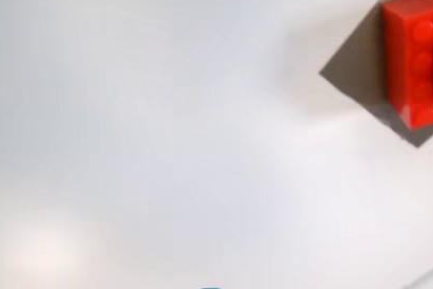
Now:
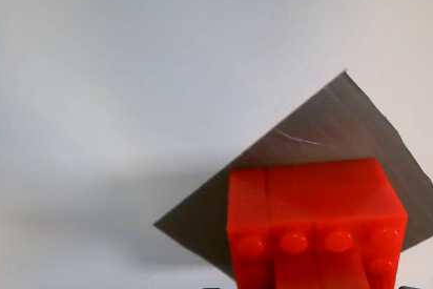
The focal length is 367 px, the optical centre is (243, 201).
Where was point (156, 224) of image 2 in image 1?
[320, 72]
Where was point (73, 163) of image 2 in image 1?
[261, 20]
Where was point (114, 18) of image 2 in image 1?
out of view
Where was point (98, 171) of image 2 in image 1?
[279, 25]
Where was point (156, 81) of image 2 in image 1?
out of view
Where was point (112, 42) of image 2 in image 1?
out of view
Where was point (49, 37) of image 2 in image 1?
out of view
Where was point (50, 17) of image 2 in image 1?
out of view
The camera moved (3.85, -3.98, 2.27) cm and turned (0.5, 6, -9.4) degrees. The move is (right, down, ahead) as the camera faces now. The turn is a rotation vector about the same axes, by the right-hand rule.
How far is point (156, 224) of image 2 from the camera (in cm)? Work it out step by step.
In image 1: (320, 72)
Lens distortion: small
With the camera's turn undone = (320, 72) rotated by (-0.5, -6, 9.4) degrees = (300, 89)
Disparity in x = 300 − 156 = 144 px
Pixels from centre = 300 − 243 = 57 px
Depth = (focal length × move right − pixels from centre × move ahead) ÷ disparity = (367 × 3.85 − 57 × 2.27) ÷ 144 = (1412.95 − 129.39) ÷ 144 = 1283.56 ÷ 144 = 8.9 cm
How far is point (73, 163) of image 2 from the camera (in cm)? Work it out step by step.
In image 1: (261, 20)
Lens distortion: small
With the camera's turn undone = (261, 20) rotated by (-0.5, -6, 9.4) degrees = (252, 27)
Disparity in x = 252 − 73 = 179 px
Pixels from centre = 252 − 243 = 9 px
Depth = (focal length × move right − pixels from centre × move ahead) ÷ disparity = (367 × 3.85 − 9 × 2.27) ÷ 179 = (1412.95 − 20.43) ÷ 179 = 1392.52 ÷ 179 = 7.8 cm
